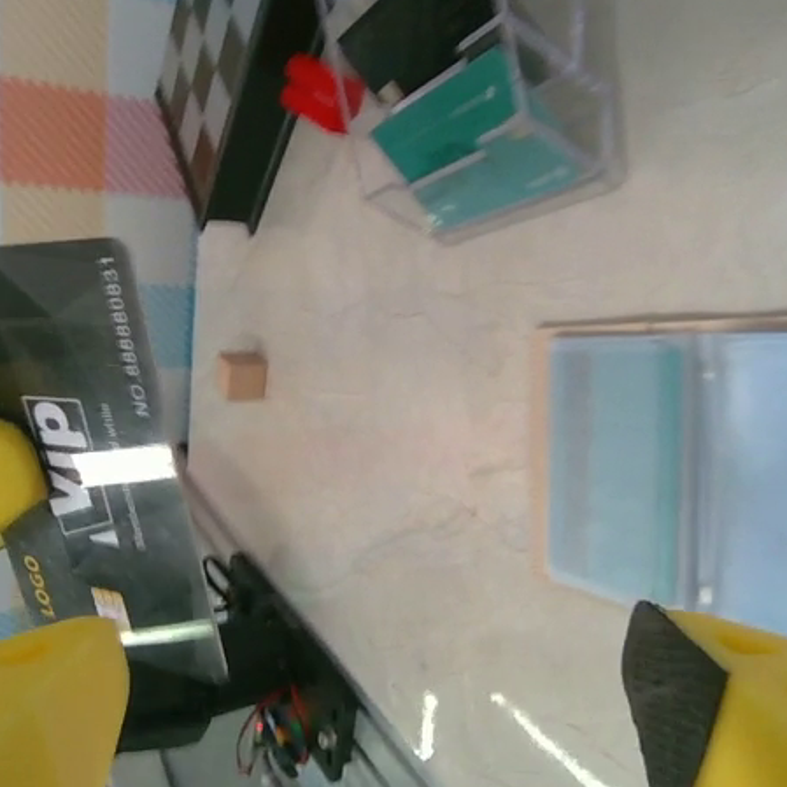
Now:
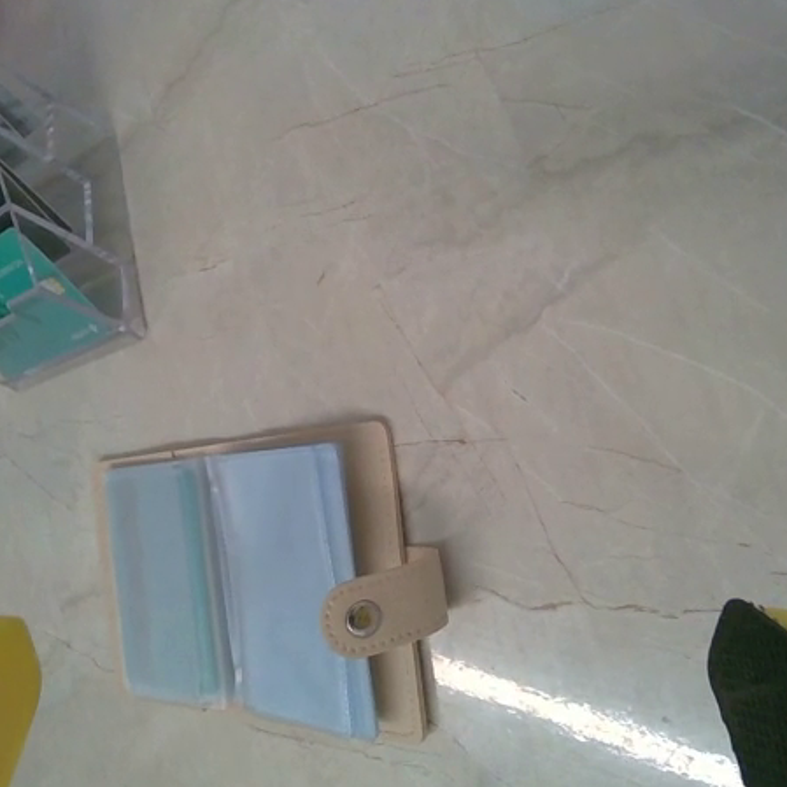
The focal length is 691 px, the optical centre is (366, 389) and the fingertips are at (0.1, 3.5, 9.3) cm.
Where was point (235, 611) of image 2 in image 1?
[713, 522]
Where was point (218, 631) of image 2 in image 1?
[685, 539]
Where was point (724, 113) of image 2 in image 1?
out of view
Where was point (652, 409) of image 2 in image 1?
out of view
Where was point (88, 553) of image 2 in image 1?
[509, 425]
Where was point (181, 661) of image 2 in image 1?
[628, 560]
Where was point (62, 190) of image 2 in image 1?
out of view
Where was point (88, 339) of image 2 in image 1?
[547, 186]
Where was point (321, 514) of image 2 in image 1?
out of view
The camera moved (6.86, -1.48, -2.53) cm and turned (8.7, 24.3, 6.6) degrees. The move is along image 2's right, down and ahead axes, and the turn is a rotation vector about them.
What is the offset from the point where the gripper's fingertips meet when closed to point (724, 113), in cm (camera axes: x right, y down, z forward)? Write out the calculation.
Same point in image 1: out of view, so can't triangulate
Depth ≈ 16.9 cm
Right of the camera ≈ 8.9 cm
Down from the camera ≈ -6.9 cm
Offset = (right, down, depth) - fingertips = (8.9, -6.9, 16.9) - (0.1, 3.5, 9.3) = (8.8, -10.4, 7.6) cm
If I closed now, would that point be between the fingertips? no
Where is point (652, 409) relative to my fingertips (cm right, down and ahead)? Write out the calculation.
Same point in image 1: out of view, so can't triangulate
Depth ≈ 18.0 cm
Right of the camera = (x - centre x) * depth / focal length = (652 - 366) * 18.0 / 691 = 7.5 cm
Down from the camera = (y - centre y) * depth / focal length = (409 - 389) * 18.0 / 691 = 0.5 cm
Offset = (right, down, depth) - fingertips = (7.5, 0.5, 18.0) - (0.1, 3.5, 9.3) = (7.4, -3.0, 8.7) cm
If I closed now, would that point be between the fingertips? no
